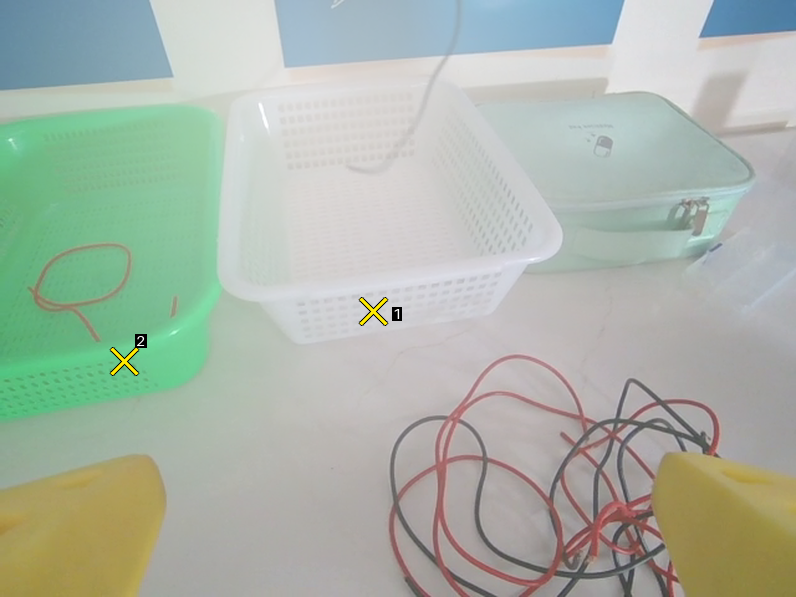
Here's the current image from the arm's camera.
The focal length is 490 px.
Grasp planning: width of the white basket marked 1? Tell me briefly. Somewhere near 26.7 cm.
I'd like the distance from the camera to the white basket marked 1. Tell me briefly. Roughly 38.4 cm from the viewpoint.
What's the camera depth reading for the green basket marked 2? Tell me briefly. The camera is 34.2 cm from the green basket marked 2.
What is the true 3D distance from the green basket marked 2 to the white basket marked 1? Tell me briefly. I'd say 18.1 cm.
